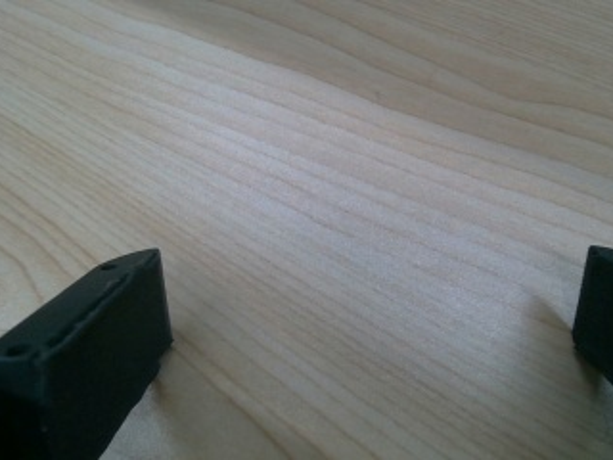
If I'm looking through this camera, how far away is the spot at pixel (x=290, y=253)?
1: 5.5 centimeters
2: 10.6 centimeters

2

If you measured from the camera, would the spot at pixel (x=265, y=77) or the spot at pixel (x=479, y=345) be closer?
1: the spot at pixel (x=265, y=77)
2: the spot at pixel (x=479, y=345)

2

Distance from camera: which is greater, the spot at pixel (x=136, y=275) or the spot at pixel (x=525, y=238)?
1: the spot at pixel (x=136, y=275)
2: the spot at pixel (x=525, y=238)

2

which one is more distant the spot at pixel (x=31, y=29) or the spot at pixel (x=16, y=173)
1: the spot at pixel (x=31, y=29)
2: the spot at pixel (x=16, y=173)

1

